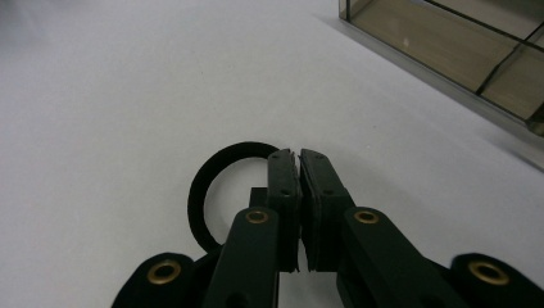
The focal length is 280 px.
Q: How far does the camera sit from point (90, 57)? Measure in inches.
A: The camera is 7.3 in from point (90, 57).
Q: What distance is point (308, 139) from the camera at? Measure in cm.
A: I'd estimate 12.4 cm.
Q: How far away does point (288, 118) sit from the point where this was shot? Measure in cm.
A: Estimated at 13.1 cm.
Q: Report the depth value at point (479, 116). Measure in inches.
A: That's 4.5 in.
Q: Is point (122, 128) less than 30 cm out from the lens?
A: Yes
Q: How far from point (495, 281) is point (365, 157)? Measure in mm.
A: Around 70 mm, point to point.
